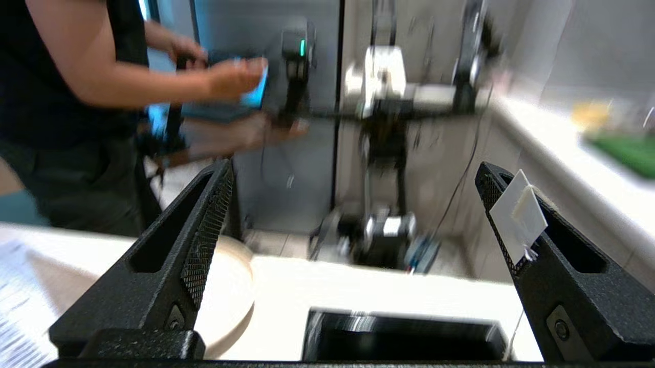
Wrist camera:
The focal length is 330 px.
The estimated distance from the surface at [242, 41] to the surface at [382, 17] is 56.1cm.
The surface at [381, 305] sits 42.6cm from the camera.
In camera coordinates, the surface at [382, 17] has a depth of 127.0cm.
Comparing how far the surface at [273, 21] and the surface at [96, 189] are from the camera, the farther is the surface at [273, 21].
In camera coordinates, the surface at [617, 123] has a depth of 115.2cm.
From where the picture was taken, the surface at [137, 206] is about 84.1cm away.
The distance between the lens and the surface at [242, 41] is 133.9cm.
